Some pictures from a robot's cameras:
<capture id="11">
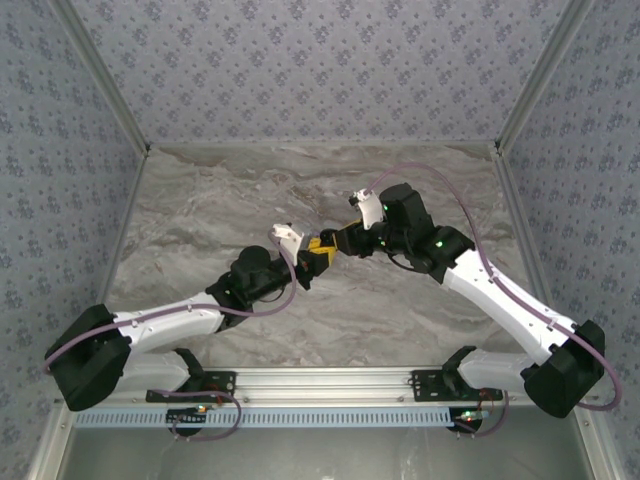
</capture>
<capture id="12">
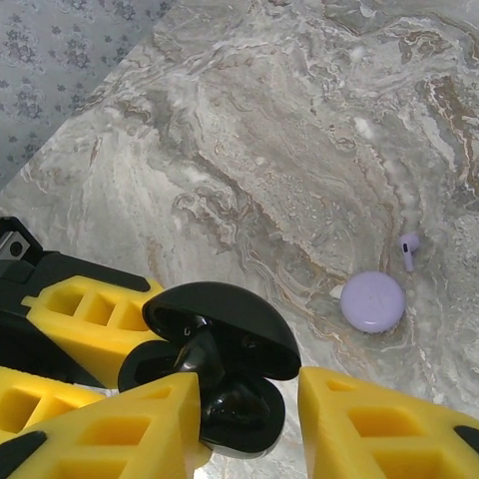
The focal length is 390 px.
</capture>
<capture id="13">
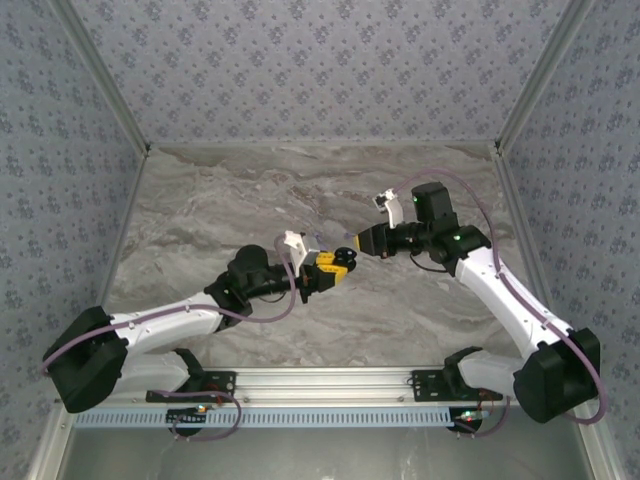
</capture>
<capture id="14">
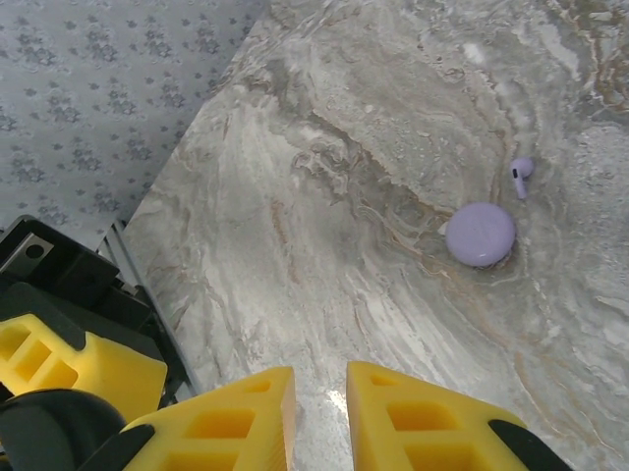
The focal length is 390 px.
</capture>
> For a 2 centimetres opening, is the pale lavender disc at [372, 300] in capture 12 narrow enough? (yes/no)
no
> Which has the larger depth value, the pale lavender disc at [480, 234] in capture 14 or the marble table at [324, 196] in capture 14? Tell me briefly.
Farther: the marble table
